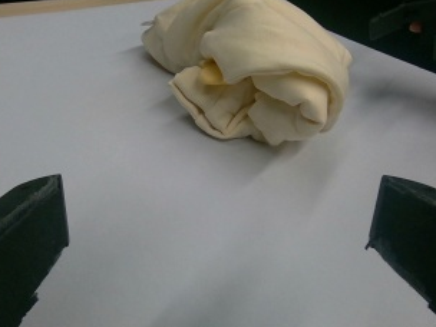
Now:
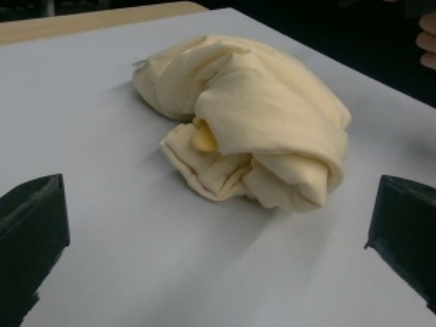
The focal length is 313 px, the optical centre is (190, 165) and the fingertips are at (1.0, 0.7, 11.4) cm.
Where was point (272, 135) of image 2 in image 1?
[272, 56]
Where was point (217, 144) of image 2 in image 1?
[222, 74]
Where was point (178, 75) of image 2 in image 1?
[184, 25]
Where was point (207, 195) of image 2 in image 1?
[214, 134]
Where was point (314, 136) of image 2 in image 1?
[313, 58]
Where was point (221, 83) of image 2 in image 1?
[224, 20]
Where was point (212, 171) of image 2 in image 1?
[218, 107]
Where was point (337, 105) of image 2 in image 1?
[337, 44]
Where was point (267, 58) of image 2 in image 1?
out of view
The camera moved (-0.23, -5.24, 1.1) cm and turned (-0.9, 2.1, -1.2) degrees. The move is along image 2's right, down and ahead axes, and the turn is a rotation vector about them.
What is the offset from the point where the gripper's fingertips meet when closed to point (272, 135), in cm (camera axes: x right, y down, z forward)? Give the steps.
Match in image 1: (272, 56)
Lens distortion: small
Corrected for the turn = (272, 56) rotated by (0.9, -2.1, 1.2) degrees = (263, 53)
Parallax in y = 53 - 135 = -82 px
Pixels from centre = 53 - 165 = -112 px
Depth = (focal length × move down - pixels from centre × move ahead) / parallax = (313 × (-5.24) - (-112) × 1.1) / (-82) = (-1640.12 - (-123.2)) / (-82) = -1516.92 / (-82) = 18.5 cm
Right of the camera = (x - centre x) × depth / focal length = (272 - 190) × 18.5 / 313 = 4.8 cm
Down from the camera = (y - centre y) × depth / focal length = (135 - 165) × 18.5 / 313 = -1.8 cm
From the fingertips = (right, down, depth) - fingertips = (4.8, -1.8, 18.5) - (1.0, 0.7, 11.4) = (3.8, -2.5, 7.1) cm
Between the fingers? no
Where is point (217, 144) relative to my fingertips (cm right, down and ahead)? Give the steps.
Match in image 1: (222, 74)
Lens distortion: small
Corrected for the turn = (222, 74) rotated by (0.9, -2.1, 1.2) degrees = (213, 70)
Parallax in y = 70 - 144 = -74 px
Pixels from centre = 70 - 165 = -95 px
Depth = (focal length × move down - pixels from centre × move ahead) / parallax = (313 × (-5.24) - (-95) × 1.1) / (-74) = (-1640.12 - (-104.5)) / (-74) = -1535.62 / (-74) = 20.8 cm
Right of the camera = (x - centre x) × depth / focal length = (217 - 190) × 20.8 / 313 = 1.8 cm
Down from the camera = (y - centre y) × depth / focal length = (144 - 165) × 20.8 / 313 = -1.4 cm
From the fingertips = (right, down, depth) - fingertips = (1.8, -1.4, 20.8) - (1.0, 0.7, 11.4) = (0.8, -2.1, 9.4) cm
Between the fingers? no
